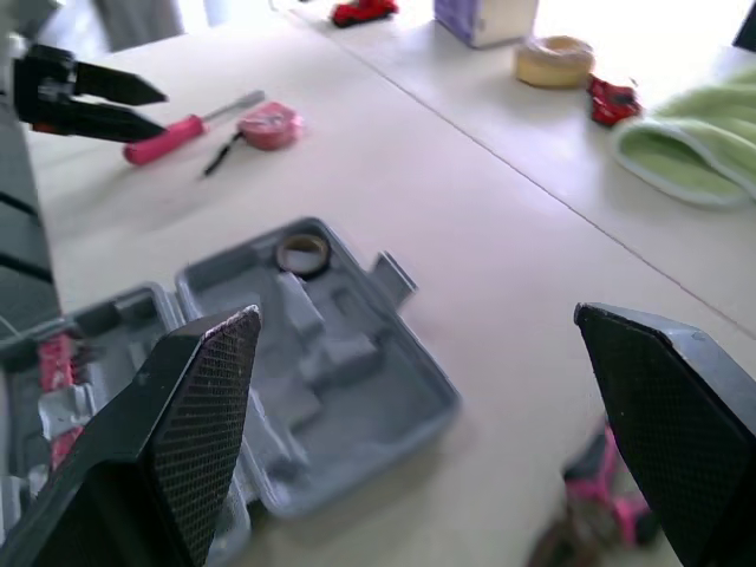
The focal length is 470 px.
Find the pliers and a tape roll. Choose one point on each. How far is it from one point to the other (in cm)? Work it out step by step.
Pliers: at (597, 519), depth ≈ 22.1 cm
Tape roll: at (558, 62), depth ≈ 49.9 cm
Gap across the image ≈ 36.4 cm
Depth gap = 49.9 - 22.1 = 27.8 cm
Total distance = √(gap across the image² + depth gap²) = √(36.4² + 27.8²) = 45.8 cm
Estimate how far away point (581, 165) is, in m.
0.432
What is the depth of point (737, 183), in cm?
38.6
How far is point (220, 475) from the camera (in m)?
0.077
